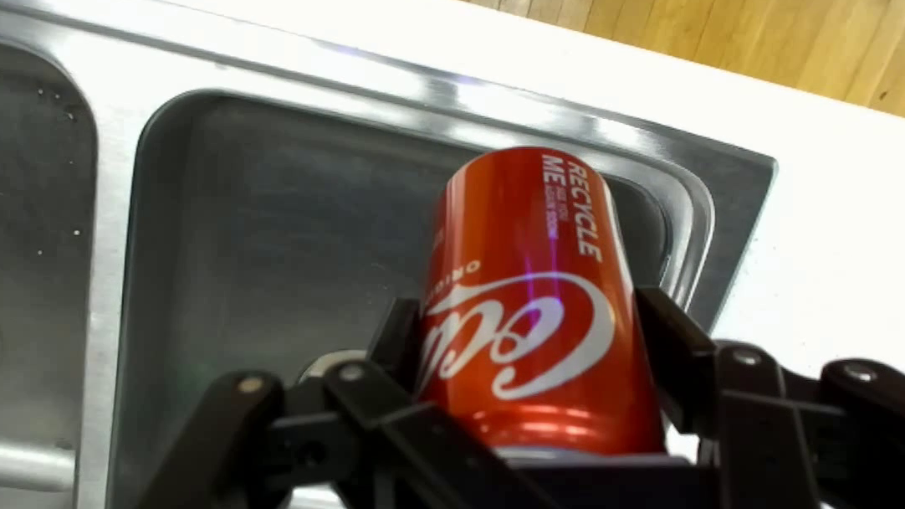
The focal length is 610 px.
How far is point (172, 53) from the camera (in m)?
0.353
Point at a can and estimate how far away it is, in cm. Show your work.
Location: (522, 271)
Opposite edges: (424, 300), (634, 300)
Size in pixels = 634 - 424 = 210 px
True size ≈ 5.1 cm
Depth = focal length * true size / size in pixels = 610 * 5.1 / 210 = 14.8 cm
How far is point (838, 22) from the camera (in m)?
1.203
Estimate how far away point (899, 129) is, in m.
0.398
